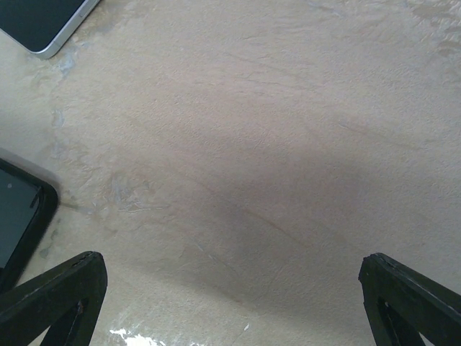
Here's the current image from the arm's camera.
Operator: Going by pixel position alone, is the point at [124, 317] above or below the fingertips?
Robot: below
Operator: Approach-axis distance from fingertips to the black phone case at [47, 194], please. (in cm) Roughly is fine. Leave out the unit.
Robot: 7
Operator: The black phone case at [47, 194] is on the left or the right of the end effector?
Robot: left
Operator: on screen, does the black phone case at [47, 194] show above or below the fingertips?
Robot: above
